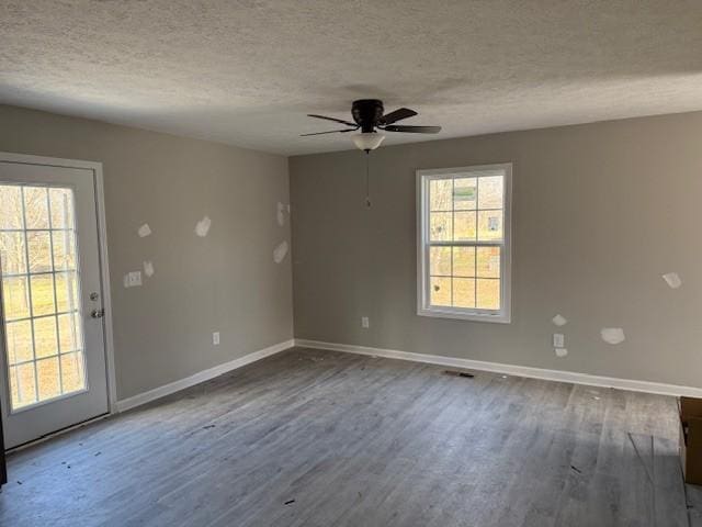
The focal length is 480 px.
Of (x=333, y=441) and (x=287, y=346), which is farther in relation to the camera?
(x=287, y=346)

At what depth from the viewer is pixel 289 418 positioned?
385 centimetres

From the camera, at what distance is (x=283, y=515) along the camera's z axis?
8.41 feet

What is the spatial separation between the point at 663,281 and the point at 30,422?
5.17 m

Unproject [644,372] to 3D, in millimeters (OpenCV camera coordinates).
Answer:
(2621, 975, 4254)

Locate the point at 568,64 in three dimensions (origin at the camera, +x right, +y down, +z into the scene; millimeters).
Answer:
(1206, -1102, 2637)

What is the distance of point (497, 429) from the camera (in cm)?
356

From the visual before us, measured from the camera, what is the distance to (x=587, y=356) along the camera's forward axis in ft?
14.7

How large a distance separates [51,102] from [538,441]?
4.09 meters

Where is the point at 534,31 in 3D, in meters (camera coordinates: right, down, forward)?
(0.83, -1.05, 2.16)

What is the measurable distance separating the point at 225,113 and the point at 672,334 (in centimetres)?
417

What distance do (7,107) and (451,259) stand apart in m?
4.03

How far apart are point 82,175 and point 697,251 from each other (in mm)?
5051

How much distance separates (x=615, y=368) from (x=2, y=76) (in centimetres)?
508

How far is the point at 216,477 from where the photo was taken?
297 cm

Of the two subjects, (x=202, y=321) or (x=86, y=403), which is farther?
(x=202, y=321)

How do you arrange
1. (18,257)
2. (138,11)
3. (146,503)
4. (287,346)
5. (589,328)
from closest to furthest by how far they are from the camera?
(138,11) → (146,503) → (18,257) → (589,328) → (287,346)

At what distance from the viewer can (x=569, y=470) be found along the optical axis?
2.96 m

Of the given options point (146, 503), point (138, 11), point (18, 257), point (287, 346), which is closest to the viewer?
point (138, 11)

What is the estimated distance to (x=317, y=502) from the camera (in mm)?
2682

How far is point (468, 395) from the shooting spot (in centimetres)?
426

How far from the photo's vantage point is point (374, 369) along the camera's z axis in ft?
16.7

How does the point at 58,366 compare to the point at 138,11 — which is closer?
the point at 138,11
